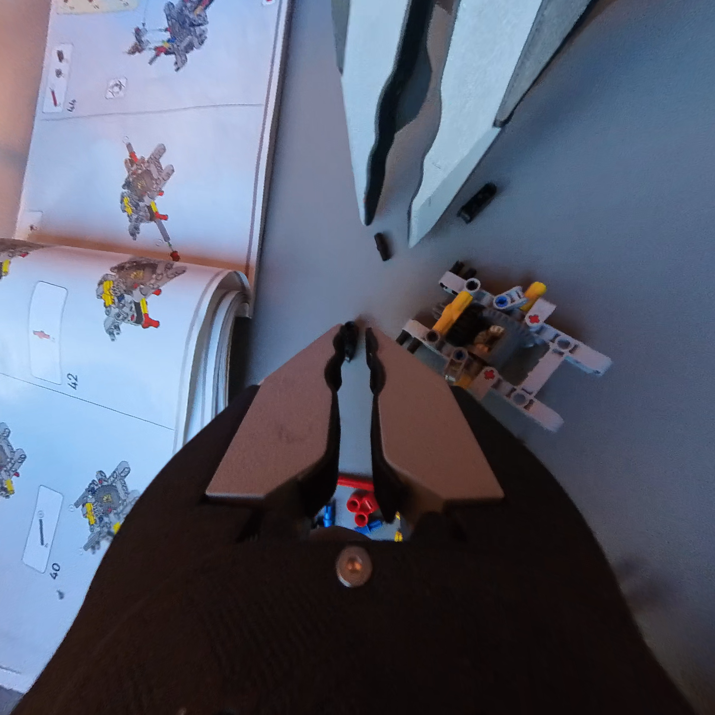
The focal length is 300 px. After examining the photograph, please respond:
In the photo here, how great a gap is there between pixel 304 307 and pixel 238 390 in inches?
2.58

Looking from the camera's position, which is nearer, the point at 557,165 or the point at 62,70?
the point at 557,165

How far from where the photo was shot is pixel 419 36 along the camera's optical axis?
118 mm

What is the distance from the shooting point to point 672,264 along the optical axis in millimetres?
153

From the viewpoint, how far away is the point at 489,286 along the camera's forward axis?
6.56 inches

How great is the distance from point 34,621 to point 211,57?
1.274ft

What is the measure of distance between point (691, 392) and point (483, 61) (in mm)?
174

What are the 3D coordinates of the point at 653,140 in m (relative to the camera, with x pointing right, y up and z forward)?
(0.157, 0.115, 0.159)

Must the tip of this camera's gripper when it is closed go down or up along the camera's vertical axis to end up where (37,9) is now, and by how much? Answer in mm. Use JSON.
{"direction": "up", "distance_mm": 266}

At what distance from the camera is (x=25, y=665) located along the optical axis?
0.625 ft

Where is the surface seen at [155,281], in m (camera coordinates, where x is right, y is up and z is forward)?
(-0.106, 0.040, 0.158)

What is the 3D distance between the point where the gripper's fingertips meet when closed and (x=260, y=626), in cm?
12.2

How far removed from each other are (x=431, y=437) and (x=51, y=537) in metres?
0.262

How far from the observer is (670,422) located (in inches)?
5.78

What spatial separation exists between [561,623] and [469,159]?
0.143 m

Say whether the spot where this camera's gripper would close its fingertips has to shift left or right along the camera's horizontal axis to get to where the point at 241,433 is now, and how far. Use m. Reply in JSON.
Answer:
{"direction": "left", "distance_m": 0.030}

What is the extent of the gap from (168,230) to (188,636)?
22.3 cm

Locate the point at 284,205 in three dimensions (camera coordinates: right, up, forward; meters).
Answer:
(-0.047, 0.098, 0.192)

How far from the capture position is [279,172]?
195 millimetres

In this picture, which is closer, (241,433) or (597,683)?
(597,683)

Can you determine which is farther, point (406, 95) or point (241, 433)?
point (406, 95)

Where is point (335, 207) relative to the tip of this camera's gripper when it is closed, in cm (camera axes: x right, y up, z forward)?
(-1.3, 7.8, 3.4)

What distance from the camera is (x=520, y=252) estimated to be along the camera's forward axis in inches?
6.52

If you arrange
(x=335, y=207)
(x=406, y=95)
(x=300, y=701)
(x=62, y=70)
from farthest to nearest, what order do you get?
(x=62, y=70) > (x=335, y=207) > (x=406, y=95) > (x=300, y=701)

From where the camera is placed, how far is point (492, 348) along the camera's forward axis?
141 millimetres

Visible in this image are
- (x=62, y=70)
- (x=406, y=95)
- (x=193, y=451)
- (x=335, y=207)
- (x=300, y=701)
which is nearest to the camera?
(x=300, y=701)

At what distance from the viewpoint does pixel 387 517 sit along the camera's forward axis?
0.153 m
